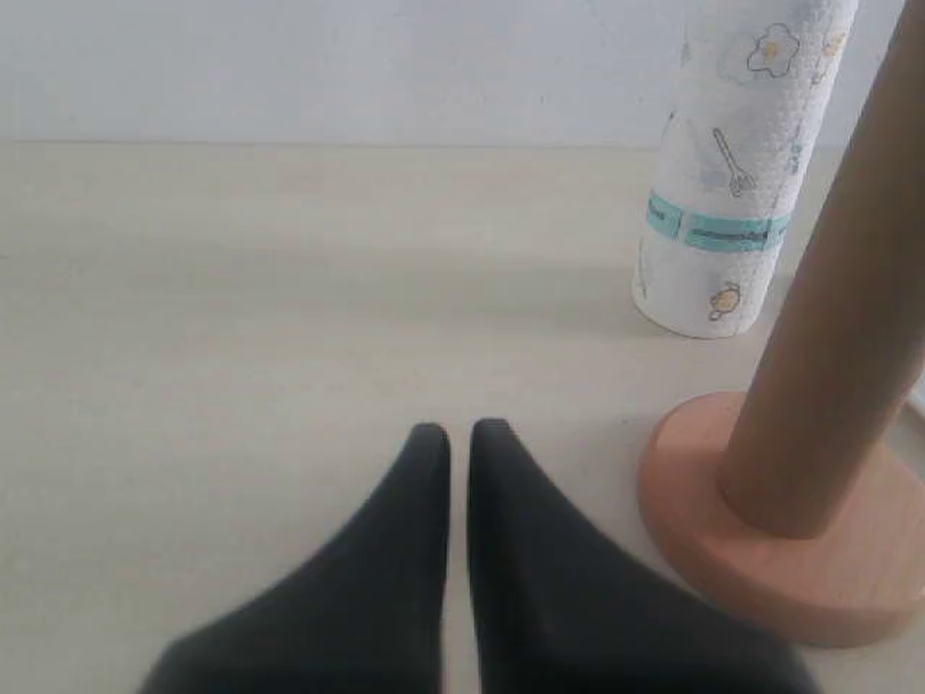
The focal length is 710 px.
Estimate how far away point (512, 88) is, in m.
0.63
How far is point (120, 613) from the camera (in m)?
0.28
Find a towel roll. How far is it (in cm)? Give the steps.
Pixel: (730, 190)
Edges: (664, 135), (803, 178)
Size in pixels = sqrt((803 - 664)^2 + (178 - 135)^2) = 145 px
Actual size ≈ 7.8 cm
Distance = focal length * actual size / size in pixels = 710 * 7.8 / 145 = 38.2 cm
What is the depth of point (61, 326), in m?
0.43
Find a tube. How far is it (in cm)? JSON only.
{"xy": [839, 304], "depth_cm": 24.7}
